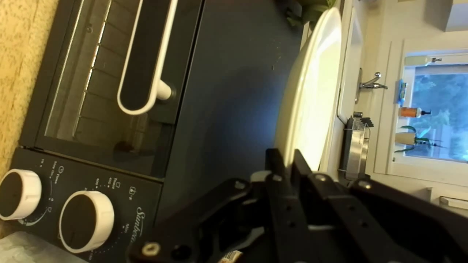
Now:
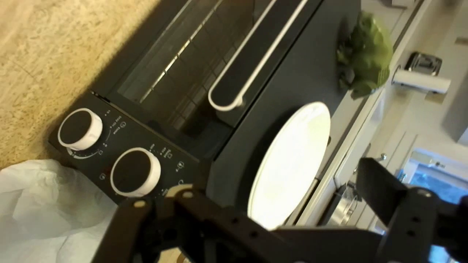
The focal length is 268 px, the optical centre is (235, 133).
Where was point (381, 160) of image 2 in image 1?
[377, 80]
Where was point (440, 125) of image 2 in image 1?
[423, 21]
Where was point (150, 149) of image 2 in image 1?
[96, 185]
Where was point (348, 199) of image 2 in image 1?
[359, 130]
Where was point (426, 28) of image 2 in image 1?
out of view
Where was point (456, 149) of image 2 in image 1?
[448, 37]
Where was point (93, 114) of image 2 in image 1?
[22, 173]
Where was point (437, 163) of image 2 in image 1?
[433, 59]
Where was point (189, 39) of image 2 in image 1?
[97, 44]
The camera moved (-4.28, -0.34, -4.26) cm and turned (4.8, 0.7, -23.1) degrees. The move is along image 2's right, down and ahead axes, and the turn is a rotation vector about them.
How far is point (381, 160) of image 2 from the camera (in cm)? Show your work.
In image 1: (377, 80)
Lens distortion: small
With the camera's turn undone = (377, 80) rotated by (-4.8, -0.7, 23.1) degrees = (377, 161)
Parallax in x = 377 - 381 = -4 px, too small to triangulate
Depth ≈ 187.4 cm
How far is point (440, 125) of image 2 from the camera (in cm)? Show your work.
In image 1: (423, 21)
Lens distortion: small
With the camera's turn undone = (423, 21) rotated by (-4.8, -0.7, 23.1) degrees = (438, 126)
Parallax in x = 438 - 440 = -2 px, too small to triangulate
Depth ≈ 194.4 cm
